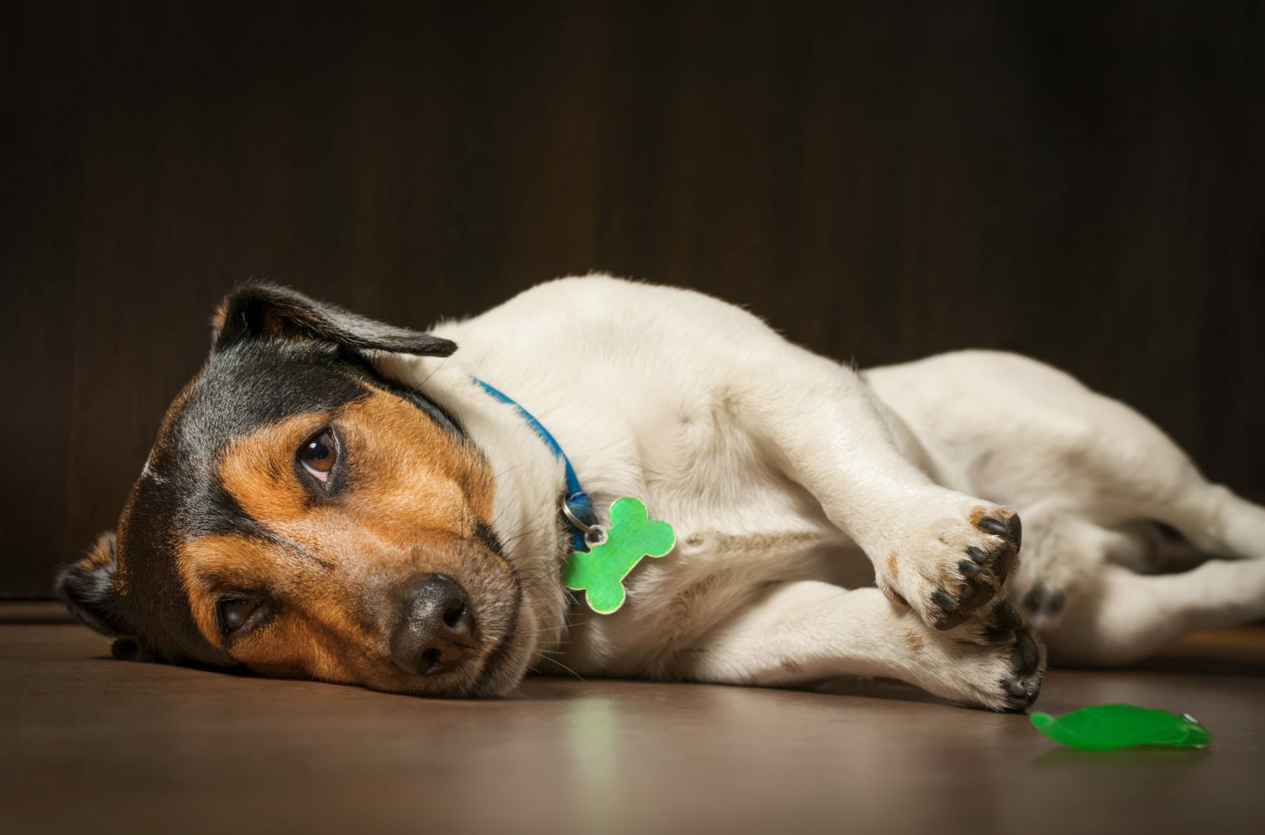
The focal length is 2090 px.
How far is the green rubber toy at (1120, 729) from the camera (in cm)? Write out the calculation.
Opposite edges: (1036, 727), (1204, 727)
Physical size ≈ 4.2 cm
Size in the image = 1204 − 1036 = 168 px
Distance from the camera = focal length × physical size / size in the image = 2090 × 4.2 / 168 = 52.2 cm
